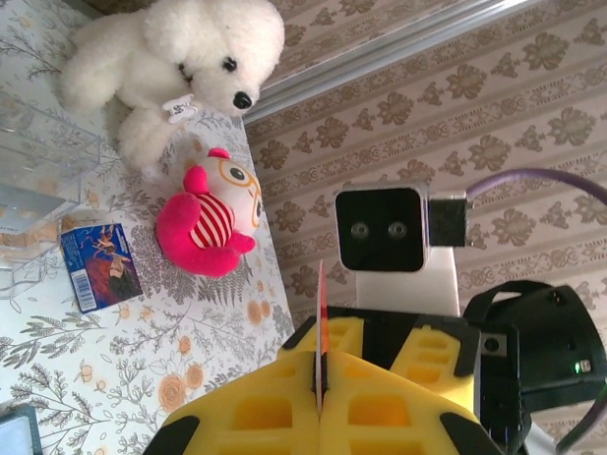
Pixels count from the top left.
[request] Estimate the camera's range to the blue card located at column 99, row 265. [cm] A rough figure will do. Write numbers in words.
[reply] thirty-four centimetres
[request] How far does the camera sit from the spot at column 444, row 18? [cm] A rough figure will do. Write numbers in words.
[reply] sixty-nine centimetres
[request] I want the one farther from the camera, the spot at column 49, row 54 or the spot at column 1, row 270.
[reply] the spot at column 49, row 54
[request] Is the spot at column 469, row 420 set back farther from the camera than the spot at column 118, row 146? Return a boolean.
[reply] false
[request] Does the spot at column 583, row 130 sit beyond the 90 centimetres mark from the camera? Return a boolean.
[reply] false
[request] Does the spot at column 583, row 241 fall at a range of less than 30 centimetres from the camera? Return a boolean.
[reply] false
